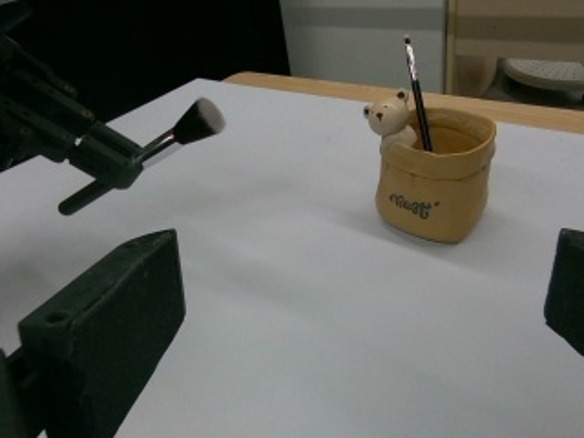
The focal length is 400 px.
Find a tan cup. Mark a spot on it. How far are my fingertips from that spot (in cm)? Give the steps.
Where the fingertips would meet: pixel (359, 241), depth ≈ 11.2 cm
Tan cup: pixel (431, 188), depth ≈ 26.4 cm
Ahead = object depth − fingertip depth = 26.4 − 11.2 = 15.2 cm
Right of the fingertips ≈ 6.0 cm
Down from the fingertips ≈ -2.6 cm
Distance = √(ahead² + right² + down²) = √(15.2² + 6.0² + (-2.6)²) = 16.5 cm
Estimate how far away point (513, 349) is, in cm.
22.1
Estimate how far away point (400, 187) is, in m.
0.28
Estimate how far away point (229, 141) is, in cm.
48.2
